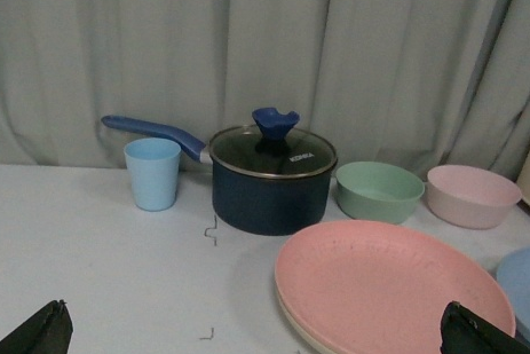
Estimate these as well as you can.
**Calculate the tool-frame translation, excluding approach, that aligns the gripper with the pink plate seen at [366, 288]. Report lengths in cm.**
right 16.5 and down 24.7

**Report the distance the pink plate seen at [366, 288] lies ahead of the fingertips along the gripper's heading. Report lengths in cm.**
30.2

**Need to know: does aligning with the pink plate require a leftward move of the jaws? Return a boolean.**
False

